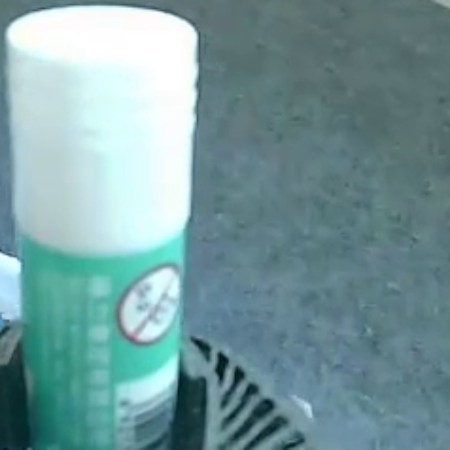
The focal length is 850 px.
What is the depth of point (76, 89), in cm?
9.6
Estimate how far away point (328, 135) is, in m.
0.46
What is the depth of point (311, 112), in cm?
47.0
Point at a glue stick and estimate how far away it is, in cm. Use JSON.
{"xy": [104, 78], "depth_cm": 9.5}
